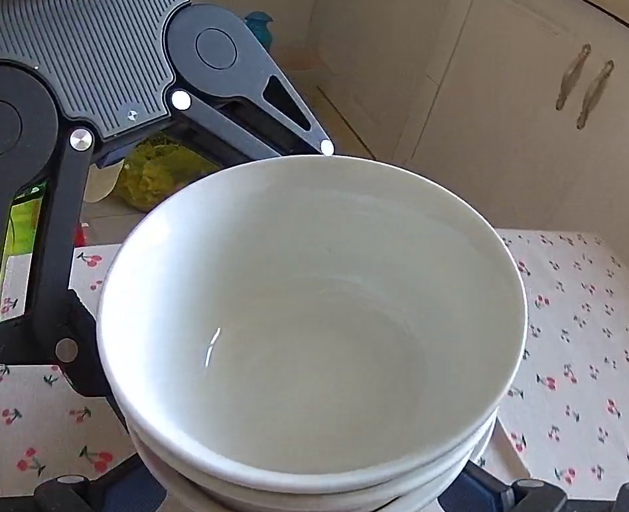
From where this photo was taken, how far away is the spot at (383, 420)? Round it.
About 13cm.
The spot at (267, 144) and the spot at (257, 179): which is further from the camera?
The farther one is the spot at (267, 144).
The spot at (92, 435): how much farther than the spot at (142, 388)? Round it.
That's about 12cm.
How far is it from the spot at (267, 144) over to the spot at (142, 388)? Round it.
My estimate is 12cm.
